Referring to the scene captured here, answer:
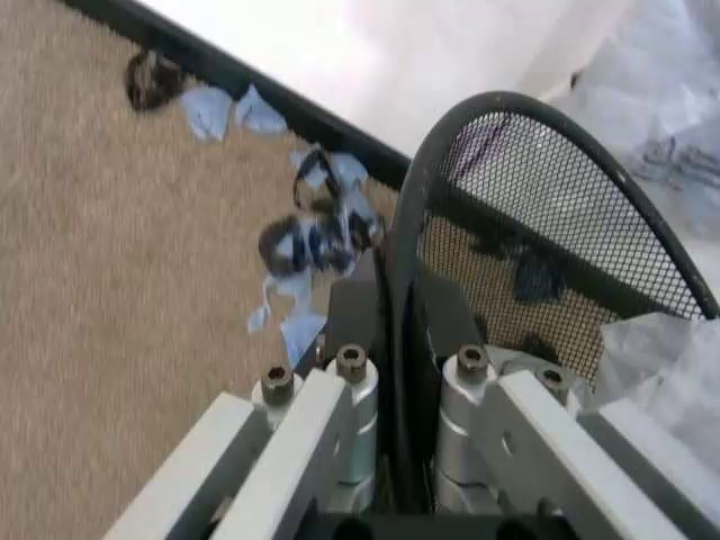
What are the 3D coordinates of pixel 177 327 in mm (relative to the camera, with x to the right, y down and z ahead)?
(-186, 43, 380)

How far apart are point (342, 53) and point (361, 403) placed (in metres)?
0.335

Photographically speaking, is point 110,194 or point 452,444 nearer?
point 452,444

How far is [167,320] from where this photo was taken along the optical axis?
379 millimetres

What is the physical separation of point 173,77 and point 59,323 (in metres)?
0.239

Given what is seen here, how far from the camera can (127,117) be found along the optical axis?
41.7cm

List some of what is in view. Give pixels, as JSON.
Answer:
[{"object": "mesh", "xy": [612, 231]}]

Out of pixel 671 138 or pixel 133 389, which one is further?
pixel 133 389

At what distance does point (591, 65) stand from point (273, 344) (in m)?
0.333

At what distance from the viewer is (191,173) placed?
1.381 ft

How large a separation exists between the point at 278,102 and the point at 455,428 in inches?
15.99

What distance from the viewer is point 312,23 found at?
349mm

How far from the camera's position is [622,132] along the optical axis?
243 millimetres

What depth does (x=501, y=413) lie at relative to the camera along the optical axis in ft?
0.246

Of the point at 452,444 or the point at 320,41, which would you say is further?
the point at 320,41

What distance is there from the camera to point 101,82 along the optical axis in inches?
16.46

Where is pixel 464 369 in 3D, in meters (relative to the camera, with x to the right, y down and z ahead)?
(0.026, 0.017, 0.087)

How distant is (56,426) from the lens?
33.3 cm
